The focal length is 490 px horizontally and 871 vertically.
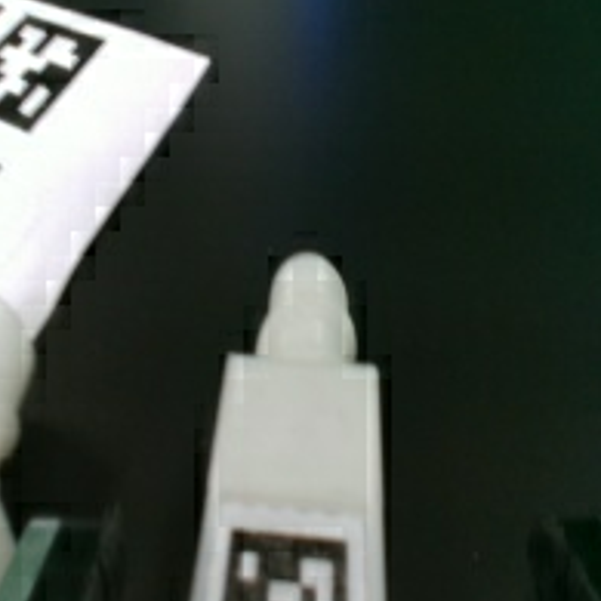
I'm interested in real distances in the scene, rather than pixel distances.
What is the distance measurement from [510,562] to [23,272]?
14.7cm

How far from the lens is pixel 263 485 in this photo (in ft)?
0.278

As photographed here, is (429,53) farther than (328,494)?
Yes

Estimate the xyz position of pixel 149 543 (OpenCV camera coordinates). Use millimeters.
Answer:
(-35, 32, 114)

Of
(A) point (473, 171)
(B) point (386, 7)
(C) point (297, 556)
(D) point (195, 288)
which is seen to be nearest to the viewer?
(C) point (297, 556)

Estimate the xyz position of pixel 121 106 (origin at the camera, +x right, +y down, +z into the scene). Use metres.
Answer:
(-0.072, -0.044, 0.198)

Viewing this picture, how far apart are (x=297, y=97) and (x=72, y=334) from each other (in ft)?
0.340

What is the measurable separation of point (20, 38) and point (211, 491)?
19.7 centimetres

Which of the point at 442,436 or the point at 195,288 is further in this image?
the point at 195,288

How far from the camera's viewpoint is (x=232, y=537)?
0.264ft

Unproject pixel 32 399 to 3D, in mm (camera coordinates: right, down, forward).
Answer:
(-73, 15, 132)

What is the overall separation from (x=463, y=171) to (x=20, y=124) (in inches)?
6.72

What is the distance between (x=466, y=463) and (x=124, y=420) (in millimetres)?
89

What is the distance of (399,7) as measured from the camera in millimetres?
240

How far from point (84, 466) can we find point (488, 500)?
0.101m

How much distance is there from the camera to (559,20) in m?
0.236

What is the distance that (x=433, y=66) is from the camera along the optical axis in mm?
215

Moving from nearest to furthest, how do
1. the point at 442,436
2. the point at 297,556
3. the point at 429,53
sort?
1. the point at 297,556
2. the point at 442,436
3. the point at 429,53

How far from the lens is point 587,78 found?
210 mm

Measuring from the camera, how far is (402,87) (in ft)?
0.677

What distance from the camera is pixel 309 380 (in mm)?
94

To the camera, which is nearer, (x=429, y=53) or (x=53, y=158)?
(x=53, y=158)

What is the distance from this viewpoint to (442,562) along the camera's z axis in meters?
0.112
